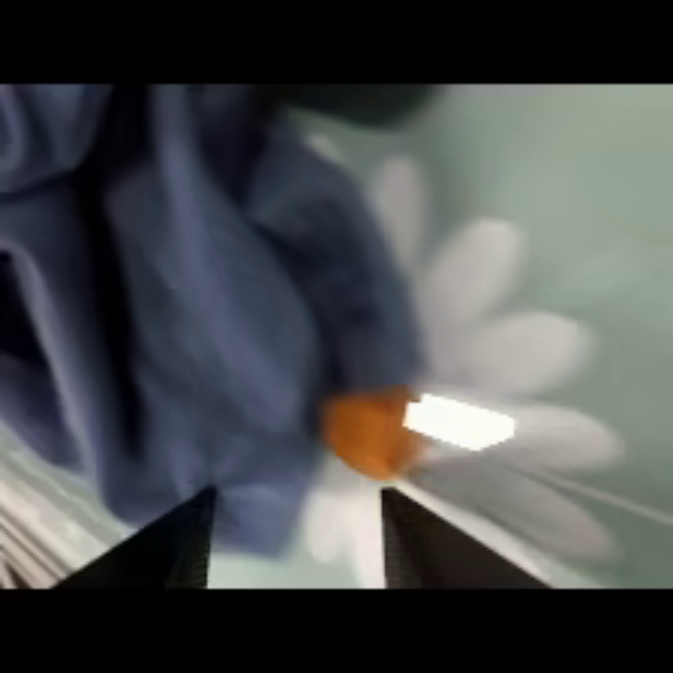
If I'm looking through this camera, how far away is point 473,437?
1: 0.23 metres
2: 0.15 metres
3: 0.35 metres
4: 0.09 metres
2
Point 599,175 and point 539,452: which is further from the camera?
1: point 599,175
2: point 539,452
2
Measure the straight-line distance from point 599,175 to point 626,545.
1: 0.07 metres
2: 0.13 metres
1
